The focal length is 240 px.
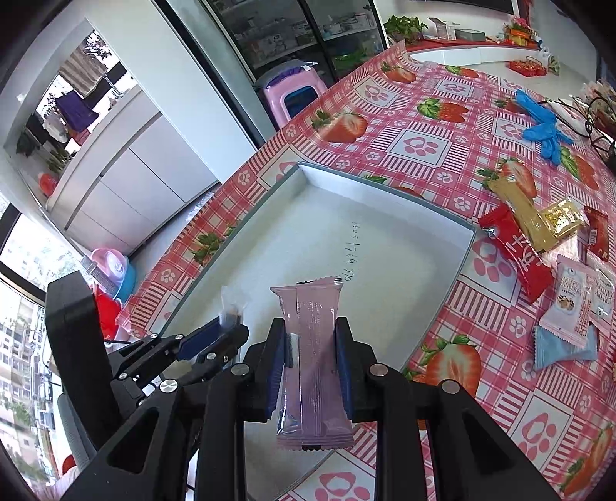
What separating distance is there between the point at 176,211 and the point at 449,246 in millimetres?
1555

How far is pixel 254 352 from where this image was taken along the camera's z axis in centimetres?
9.1

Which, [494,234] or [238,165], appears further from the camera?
[238,165]

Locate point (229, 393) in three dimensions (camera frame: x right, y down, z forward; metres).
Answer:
(-0.025, 0.040, 0.063)

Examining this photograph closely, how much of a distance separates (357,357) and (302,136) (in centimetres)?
30.5

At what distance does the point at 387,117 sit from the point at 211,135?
38.23 inches

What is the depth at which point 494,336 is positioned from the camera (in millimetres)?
145

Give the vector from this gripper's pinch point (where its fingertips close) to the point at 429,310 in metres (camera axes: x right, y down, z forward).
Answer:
(0.095, 0.001, 0.044)

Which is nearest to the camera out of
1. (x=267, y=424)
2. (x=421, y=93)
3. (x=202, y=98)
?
(x=267, y=424)

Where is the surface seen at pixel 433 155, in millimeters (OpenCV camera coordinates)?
(154, -134, 246)

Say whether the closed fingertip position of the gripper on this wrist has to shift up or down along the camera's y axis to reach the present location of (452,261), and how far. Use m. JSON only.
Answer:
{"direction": "up", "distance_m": 0.038}

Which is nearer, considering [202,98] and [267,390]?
[267,390]

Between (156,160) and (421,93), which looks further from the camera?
(156,160)

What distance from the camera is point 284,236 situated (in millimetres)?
262

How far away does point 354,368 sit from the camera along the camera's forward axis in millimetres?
81

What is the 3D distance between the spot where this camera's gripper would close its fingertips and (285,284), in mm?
108

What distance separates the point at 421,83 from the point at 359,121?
0.207 metres

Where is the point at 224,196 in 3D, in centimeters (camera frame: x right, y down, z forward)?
(-10.3, -8.0, 26.2)

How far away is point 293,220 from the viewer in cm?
26.8

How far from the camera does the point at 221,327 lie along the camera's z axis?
20.1 centimetres

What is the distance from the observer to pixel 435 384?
0.149m

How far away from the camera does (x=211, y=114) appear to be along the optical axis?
881mm

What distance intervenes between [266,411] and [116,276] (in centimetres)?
175.6

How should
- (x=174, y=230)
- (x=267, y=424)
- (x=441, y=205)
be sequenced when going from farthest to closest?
(x=174, y=230), (x=441, y=205), (x=267, y=424)

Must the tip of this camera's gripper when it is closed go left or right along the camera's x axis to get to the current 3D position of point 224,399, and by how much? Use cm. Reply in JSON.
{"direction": "left", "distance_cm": 2.7}

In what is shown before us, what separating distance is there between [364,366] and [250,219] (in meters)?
0.211

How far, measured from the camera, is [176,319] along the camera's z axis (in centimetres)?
23.1
